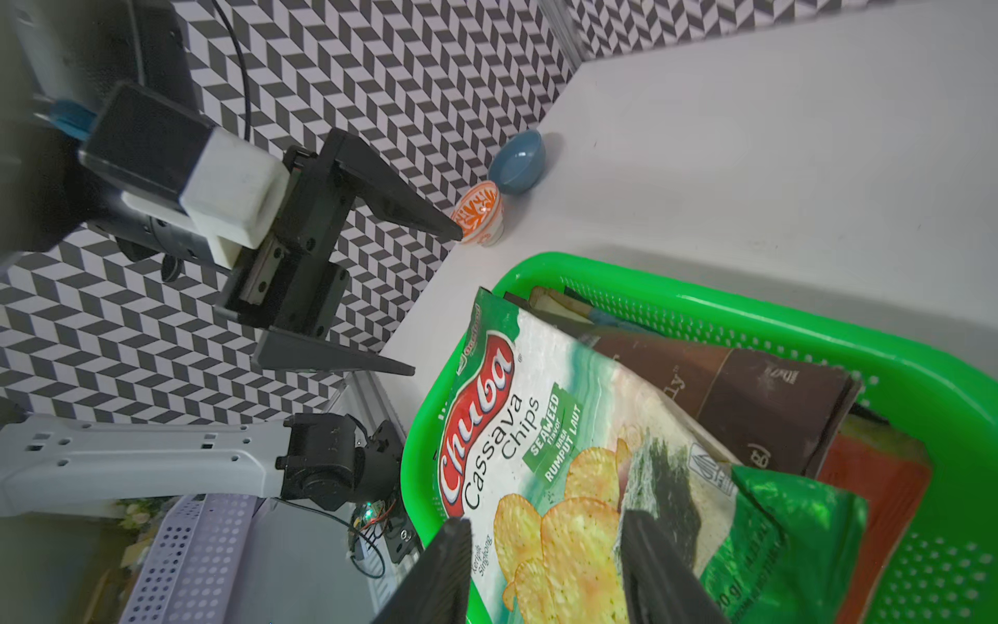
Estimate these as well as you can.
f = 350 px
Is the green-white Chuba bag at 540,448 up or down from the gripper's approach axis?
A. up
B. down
B
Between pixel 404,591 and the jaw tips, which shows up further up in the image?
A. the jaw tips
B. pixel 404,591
A
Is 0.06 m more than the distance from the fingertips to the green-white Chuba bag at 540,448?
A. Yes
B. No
B
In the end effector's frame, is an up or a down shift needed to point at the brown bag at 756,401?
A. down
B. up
A
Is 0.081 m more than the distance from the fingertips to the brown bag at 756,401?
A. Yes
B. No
B
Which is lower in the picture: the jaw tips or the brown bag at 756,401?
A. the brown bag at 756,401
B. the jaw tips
B
